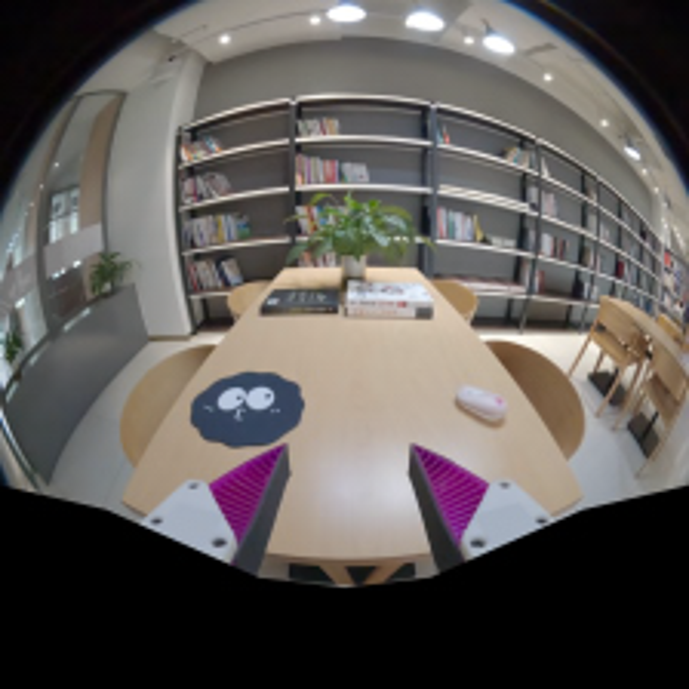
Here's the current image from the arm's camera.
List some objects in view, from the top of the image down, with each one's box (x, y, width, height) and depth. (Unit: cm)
- green potted plant: [286, 194, 148, 86]; 84.6 cm
- wooden chair: [431, 280, 49, 43]; 113.9 cm
- wooden chair: [228, 280, 43, 40]; 112.7 cm
- black book: [261, 289, 77, 25]; 86.0 cm
- wooden chair: [486, 341, 98, 117]; 55.7 cm
- wooden chair: [120, 344, 95, 120]; 57.3 cm
- black mouse pad: [191, 372, 114, 77]; 44.1 cm

